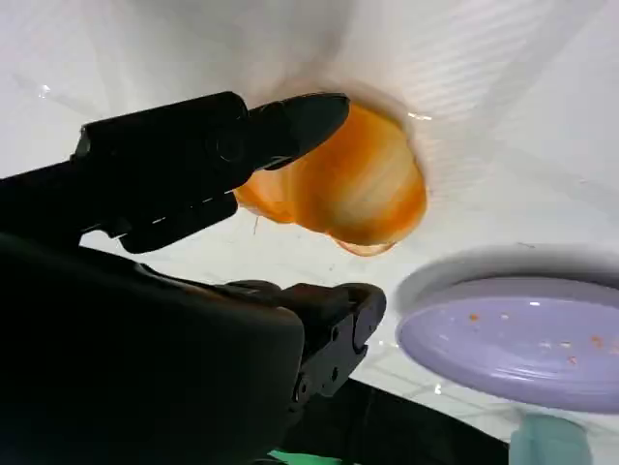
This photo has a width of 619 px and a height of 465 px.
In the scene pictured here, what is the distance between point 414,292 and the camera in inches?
11.14

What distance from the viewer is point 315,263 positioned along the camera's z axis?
0.955 ft

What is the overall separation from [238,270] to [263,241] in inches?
2.39

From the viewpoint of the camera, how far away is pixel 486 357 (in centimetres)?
32.5

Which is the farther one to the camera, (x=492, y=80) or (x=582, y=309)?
(x=582, y=309)

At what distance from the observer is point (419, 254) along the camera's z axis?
0.248 meters

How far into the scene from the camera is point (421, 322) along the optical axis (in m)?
0.304

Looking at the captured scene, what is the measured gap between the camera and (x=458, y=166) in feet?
0.607

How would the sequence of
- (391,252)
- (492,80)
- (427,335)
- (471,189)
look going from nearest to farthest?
(492,80) → (471,189) → (391,252) → (427,335)

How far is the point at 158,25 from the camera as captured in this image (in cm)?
17.1

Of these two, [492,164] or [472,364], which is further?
[472,364]

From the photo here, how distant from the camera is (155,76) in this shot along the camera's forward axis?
0.193m

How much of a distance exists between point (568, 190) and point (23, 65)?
297mm

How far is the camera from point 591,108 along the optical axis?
0.480ft

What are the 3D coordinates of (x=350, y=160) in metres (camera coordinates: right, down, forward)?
(0.017, -0.032, 0.163)

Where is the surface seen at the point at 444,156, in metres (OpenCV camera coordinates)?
(0.065, -0.039, 0.183)

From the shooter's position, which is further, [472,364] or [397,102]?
[472,364]

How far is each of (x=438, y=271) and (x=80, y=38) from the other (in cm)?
24.6

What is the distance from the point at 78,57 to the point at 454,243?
0.234 meters

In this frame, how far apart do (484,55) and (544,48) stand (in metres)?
0.020

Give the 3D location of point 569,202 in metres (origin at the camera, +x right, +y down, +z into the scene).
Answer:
(0.127, -0.016, 0.183)

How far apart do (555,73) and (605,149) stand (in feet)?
0.145

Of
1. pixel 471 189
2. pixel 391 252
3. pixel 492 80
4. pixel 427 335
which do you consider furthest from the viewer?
pixel 427 335
